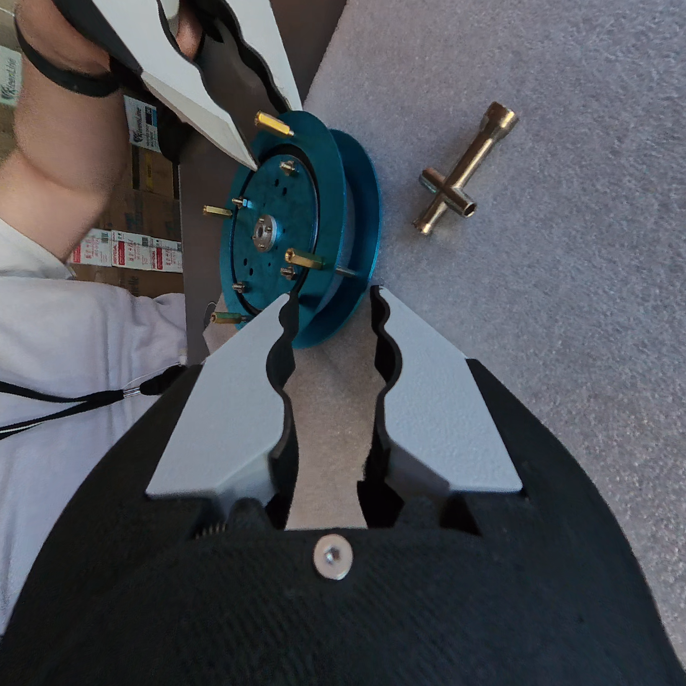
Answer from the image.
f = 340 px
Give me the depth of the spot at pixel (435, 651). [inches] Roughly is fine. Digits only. 2
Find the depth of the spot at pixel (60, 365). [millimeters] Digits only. 341
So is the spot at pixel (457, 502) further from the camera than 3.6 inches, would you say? No
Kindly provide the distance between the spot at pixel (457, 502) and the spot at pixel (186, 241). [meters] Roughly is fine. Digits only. 0.37
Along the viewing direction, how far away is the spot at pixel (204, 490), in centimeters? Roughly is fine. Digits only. 6
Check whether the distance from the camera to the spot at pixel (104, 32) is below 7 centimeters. No
